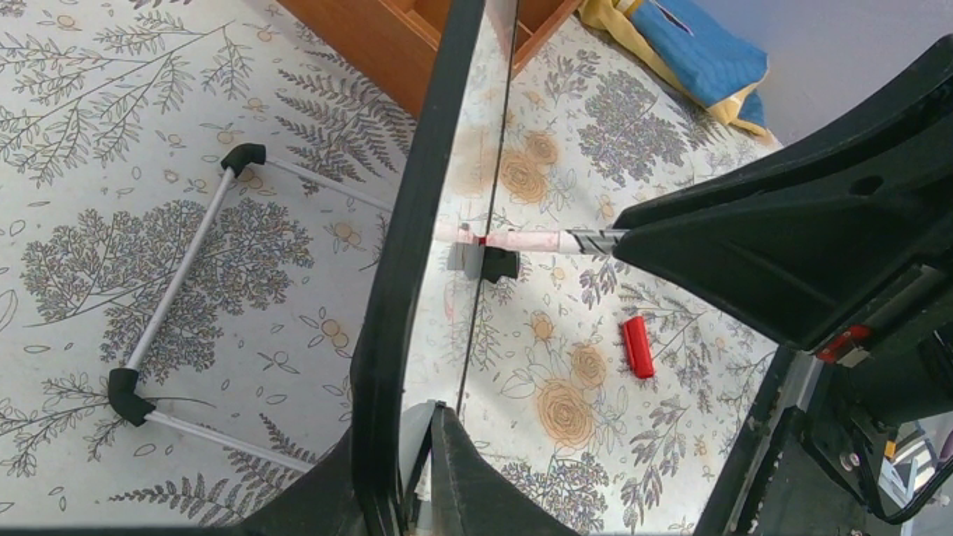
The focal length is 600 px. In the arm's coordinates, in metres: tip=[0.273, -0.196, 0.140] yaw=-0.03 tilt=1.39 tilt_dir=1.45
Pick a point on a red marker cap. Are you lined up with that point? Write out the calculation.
Red marker cap: pixel (634, 328)
Spot straight below the gripper: (282, 520)
Error right in the image ≈ 0.215 m
Error up in the image ≈ 0.141 m
Image right, in the arm's axes = (cos(yaw), sin(yaw)) = (cos(-0.03), sin(-0.03)) = (1.000, -0.030)
Image up, in the arm's axes = (-sin(yaw), cos(yaw)) = (0.030, 1.000)
Move = error right × image right + error up × image up = 0.215 × (1.000, -0.030) + 0.141 × (0.030, 1.000) = (0.219, 0.135) m
Goal = tip + move = (0.273, -0.196) + (0.219, 0.135) = (0.492, -0.061) m
Distance to move = √(0.219² + 0.135²) = 0.257 m
Lined up (within 0.02 m)? 0.257 ≥ 0.02, so no
